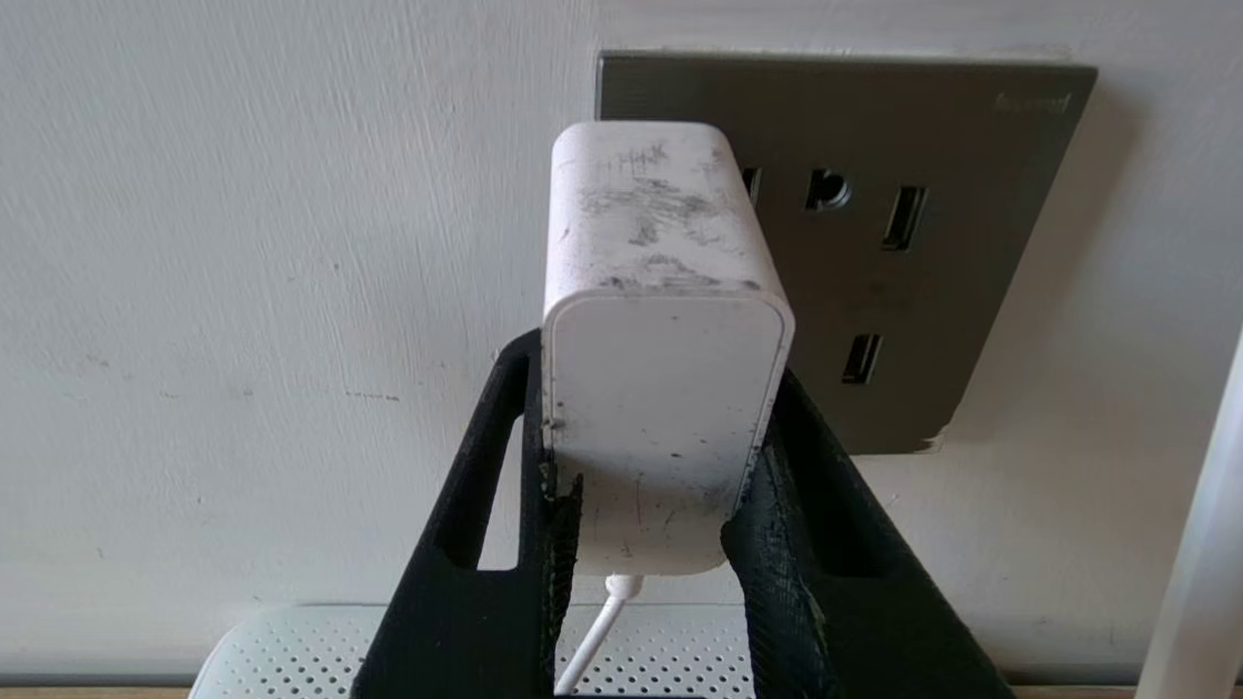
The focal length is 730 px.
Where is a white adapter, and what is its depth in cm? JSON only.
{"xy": [667, 328], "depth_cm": 8.6}
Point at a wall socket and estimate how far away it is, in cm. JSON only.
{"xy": [899, 152], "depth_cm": 13.1}
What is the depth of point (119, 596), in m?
0.213
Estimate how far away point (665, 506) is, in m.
0.106
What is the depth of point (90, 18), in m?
0.126
